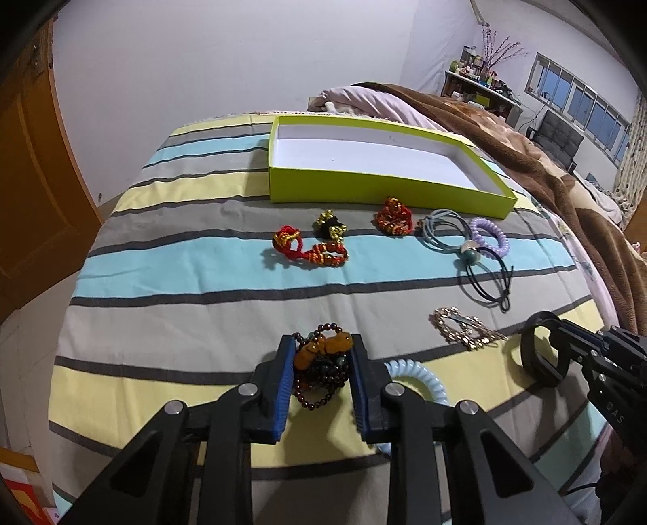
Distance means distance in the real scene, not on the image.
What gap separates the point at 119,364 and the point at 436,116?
79.4 cm

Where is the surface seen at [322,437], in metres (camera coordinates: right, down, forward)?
(0.001, 0.078, 0.102)

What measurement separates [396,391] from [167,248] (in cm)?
17.4

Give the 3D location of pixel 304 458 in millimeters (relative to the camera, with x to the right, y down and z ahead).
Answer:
(-7, 86, 95)

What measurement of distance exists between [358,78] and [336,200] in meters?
1.57

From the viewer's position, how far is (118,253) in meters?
0.15

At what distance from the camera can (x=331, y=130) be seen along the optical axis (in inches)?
11.06

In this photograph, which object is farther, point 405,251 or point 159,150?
point 159,150

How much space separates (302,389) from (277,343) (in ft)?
0.10

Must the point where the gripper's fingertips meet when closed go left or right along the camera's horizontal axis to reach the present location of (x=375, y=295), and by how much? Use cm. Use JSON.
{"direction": "right", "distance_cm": 3.6}

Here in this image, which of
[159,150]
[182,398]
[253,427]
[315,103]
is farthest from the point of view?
[315,103]

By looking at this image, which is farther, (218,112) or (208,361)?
(218,112)

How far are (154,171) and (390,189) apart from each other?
0.26m

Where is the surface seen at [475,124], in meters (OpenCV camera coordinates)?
(0.509, -0.498, 0.574)

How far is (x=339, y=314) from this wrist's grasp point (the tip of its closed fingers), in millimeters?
23

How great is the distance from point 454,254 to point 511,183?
287 millimetres

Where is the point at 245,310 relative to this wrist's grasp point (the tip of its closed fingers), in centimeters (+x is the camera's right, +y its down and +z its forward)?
(-4.3, -1.6, 0.9)

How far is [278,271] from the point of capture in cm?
15.9

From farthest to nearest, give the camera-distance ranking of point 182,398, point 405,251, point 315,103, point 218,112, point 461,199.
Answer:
1. point 218,112
2. point 315,103
3. point 461,199
4. point 405,251
5. point 182,398

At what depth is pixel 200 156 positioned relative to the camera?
24.8 cm

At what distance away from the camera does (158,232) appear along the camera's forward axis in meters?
0.17

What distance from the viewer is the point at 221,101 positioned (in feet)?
2.94

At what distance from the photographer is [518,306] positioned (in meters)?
0.16

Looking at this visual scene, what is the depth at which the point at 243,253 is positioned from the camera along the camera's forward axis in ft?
0.54

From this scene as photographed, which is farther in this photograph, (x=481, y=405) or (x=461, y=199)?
(x=461, y=199)

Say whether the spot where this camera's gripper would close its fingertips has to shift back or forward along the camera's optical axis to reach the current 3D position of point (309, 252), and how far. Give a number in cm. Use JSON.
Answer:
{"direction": "forward", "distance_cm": 3.2}

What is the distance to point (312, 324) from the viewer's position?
14.0 centimetres
